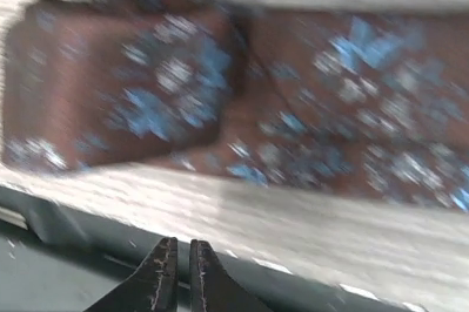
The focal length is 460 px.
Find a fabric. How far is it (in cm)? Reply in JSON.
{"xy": [420, 108], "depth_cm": 11.2}
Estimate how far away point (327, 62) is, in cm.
11.9
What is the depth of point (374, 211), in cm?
13.9
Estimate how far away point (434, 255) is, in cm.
13.6
